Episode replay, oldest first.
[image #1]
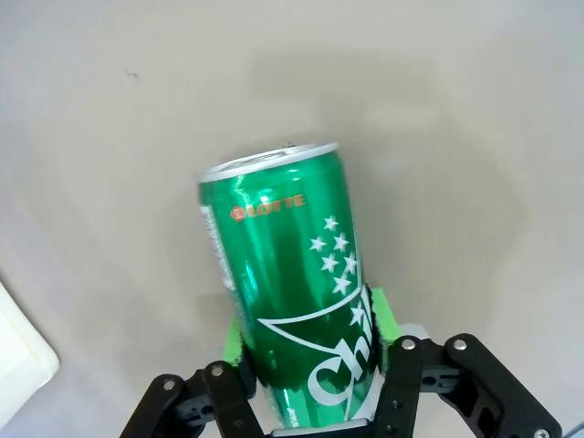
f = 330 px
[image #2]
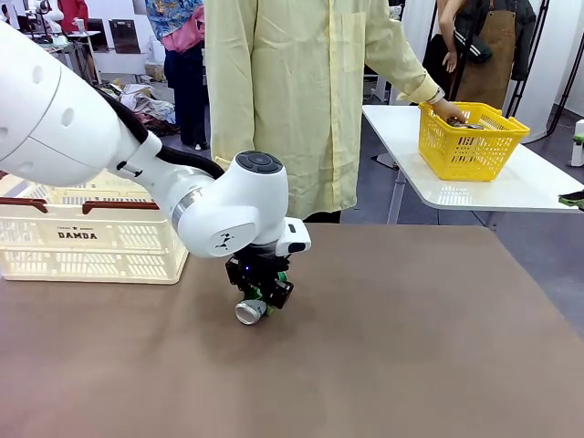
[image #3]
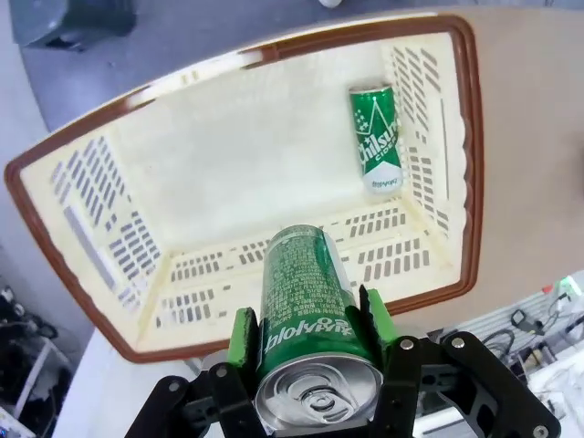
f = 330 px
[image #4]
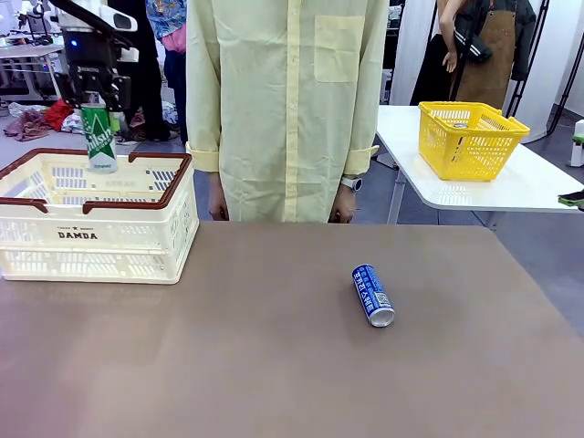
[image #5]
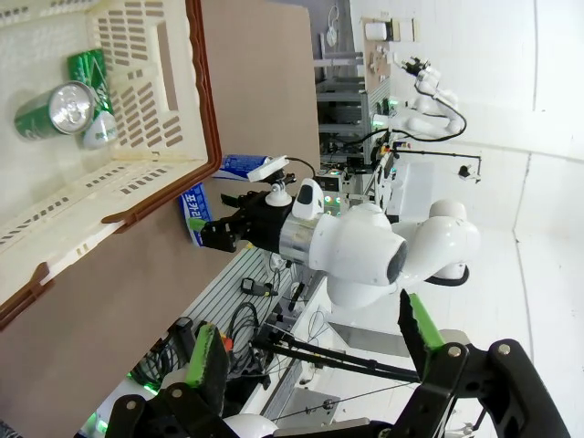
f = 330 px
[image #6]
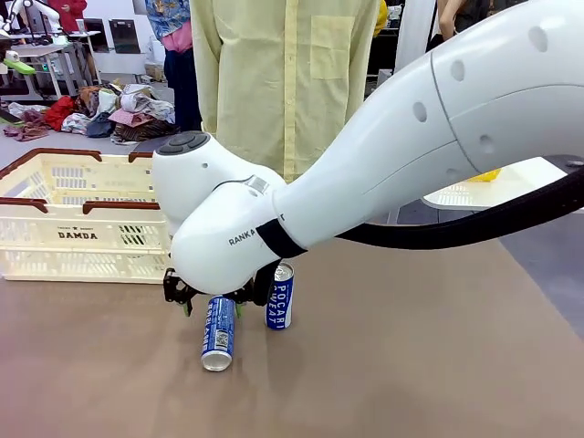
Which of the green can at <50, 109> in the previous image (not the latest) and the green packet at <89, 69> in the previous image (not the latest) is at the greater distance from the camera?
green packet
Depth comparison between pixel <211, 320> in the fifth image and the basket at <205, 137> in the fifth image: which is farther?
pixel <211, 320> in the fifth image
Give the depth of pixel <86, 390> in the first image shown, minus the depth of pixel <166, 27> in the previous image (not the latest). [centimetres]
-9.7
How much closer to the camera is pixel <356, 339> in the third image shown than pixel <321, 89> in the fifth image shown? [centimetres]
292.3
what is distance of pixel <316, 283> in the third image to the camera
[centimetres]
15.2
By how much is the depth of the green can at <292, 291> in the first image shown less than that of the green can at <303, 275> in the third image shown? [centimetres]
6.1
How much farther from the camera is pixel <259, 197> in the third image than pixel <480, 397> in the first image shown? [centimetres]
37.2
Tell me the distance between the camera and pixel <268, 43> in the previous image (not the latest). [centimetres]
76.9
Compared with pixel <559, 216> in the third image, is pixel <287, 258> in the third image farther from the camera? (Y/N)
N
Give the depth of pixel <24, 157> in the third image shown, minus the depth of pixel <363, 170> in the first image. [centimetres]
6.4
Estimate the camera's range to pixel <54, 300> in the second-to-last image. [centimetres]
37.4
